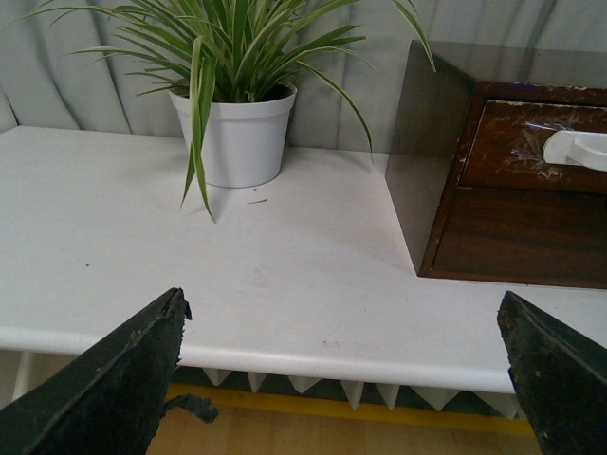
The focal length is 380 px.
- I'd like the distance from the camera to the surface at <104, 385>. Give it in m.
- 0.066 m.
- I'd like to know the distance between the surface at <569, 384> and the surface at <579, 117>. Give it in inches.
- 12.5 in.
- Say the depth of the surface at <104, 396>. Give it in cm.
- 6.6 cm.
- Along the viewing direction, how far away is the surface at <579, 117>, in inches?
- 12.2 in.
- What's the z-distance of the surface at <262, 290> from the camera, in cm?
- 38.7 cm.
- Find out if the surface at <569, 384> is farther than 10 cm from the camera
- No.
